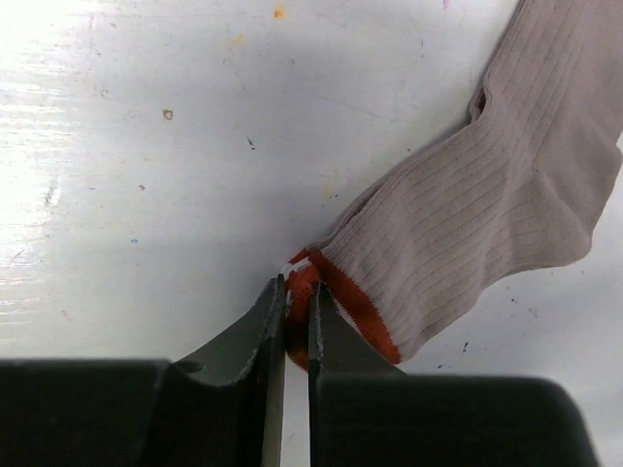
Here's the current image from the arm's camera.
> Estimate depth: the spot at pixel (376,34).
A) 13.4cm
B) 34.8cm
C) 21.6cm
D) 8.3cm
A
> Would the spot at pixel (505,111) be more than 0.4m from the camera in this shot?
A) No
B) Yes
A
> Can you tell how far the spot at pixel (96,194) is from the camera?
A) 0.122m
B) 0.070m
A
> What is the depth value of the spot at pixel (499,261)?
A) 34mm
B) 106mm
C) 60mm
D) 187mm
D
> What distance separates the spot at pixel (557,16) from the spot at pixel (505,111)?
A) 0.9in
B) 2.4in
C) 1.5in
C
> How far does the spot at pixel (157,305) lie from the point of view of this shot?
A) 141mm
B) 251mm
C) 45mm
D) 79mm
A
